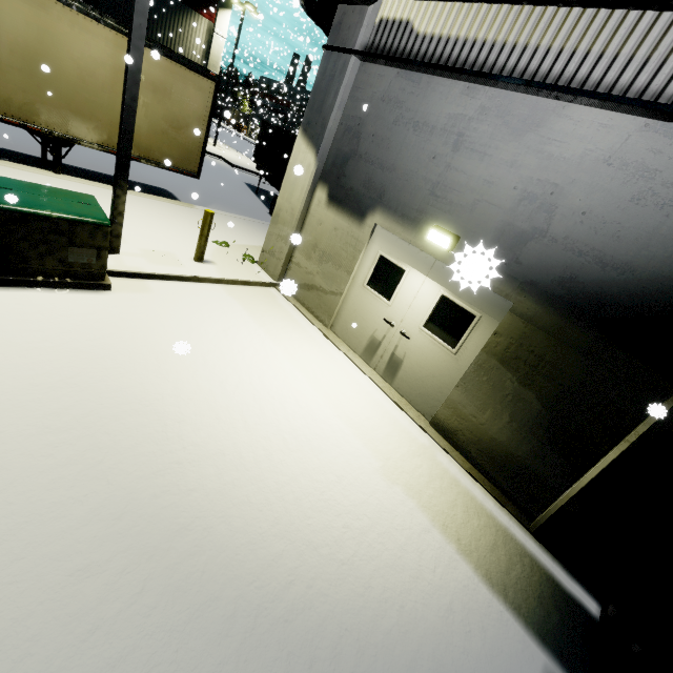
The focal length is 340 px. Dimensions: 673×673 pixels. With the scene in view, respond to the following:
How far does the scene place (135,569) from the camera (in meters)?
2.64

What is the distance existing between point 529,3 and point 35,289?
7310mm

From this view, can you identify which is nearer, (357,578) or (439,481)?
(357,578)

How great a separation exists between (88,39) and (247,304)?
7.02 meters

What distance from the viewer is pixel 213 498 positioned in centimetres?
336

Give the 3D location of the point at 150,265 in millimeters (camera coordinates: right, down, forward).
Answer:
(-3643, -1393, 6605)

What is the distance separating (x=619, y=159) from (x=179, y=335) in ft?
21.0

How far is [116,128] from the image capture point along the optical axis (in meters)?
8.72

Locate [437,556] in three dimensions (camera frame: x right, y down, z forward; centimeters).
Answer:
(115, 250, 382)

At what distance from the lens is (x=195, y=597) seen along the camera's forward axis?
2635 mm

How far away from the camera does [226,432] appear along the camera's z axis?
13.5ft

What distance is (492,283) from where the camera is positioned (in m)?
5.11

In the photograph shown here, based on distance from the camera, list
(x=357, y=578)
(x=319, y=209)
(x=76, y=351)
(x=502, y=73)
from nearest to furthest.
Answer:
(x=357, y=578)
(x=76, y=351)
(x=502, y=73)
(x=319, y=209)

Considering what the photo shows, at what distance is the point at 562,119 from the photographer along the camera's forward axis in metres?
4.41

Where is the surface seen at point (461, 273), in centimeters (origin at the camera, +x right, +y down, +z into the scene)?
(49, -25, 133)

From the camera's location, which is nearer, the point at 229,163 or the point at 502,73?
the point at 502,73

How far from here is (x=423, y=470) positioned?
4.95 meters

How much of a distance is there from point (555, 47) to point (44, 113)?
10.3m

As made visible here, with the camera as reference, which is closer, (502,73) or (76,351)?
(76,351)

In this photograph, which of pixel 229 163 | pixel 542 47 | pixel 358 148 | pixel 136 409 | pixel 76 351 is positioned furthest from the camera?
pixel 229 163

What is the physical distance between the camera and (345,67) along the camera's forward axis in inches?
259

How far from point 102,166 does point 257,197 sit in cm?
800

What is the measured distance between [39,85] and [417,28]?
8.20 meters
